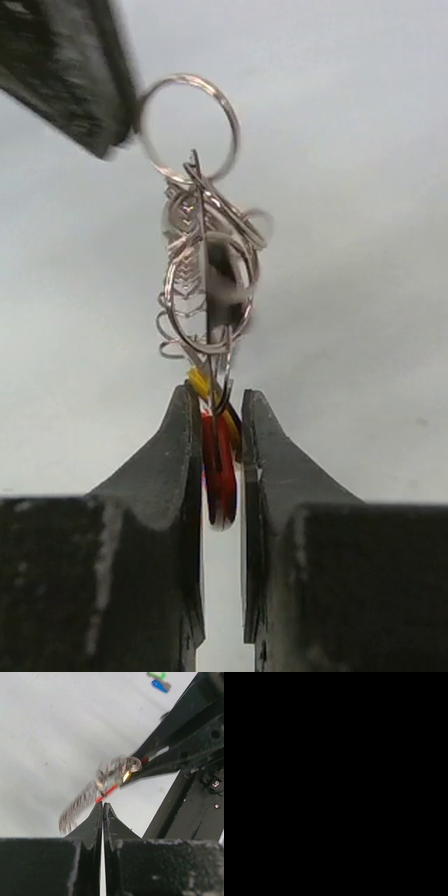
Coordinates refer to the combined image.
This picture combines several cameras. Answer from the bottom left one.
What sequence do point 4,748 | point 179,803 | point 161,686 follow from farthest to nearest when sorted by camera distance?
point 161,686 > point 179,803 > point 4,748

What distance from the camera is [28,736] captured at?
1.190 ft

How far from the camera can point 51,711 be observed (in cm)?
38.9

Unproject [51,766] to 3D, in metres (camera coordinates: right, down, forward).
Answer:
(-0.121, -0.035, 0.361)

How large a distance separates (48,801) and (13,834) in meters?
0.08

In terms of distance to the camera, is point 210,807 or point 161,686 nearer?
point 210,807

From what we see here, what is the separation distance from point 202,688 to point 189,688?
11 millimetres

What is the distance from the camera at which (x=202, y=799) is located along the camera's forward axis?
43.4cm

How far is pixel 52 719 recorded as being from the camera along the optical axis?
38.5 centimetres

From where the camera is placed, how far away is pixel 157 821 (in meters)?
0.40

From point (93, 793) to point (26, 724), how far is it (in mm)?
280

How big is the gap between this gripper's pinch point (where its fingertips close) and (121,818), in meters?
0.23

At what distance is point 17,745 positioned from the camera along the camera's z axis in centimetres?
35.2

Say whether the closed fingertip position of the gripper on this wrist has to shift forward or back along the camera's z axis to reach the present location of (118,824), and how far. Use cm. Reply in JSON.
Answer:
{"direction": "back", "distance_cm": 5.0}

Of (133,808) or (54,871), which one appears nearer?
(54,871)

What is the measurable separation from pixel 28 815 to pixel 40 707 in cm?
22.8

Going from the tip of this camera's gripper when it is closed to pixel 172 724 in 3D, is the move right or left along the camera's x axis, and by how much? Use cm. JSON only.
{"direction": "right", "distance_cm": 6.4}

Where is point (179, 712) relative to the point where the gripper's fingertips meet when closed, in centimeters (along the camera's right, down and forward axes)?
(6.7, -8.2, 1.4)

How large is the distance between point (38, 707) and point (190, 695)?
332 millimetres

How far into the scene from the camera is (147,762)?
0.635 feet

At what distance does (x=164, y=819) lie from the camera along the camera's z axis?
0.41m

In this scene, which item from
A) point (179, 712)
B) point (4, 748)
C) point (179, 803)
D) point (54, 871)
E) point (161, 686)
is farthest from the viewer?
point (161, 686)

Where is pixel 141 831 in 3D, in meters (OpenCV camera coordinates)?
(0.060, 0.099, 0.380)

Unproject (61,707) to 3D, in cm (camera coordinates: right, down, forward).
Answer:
(-11.1, -16.7, 39.7)

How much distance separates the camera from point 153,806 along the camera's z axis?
1.318ft

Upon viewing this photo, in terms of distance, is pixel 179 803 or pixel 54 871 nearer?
pixel 54 871
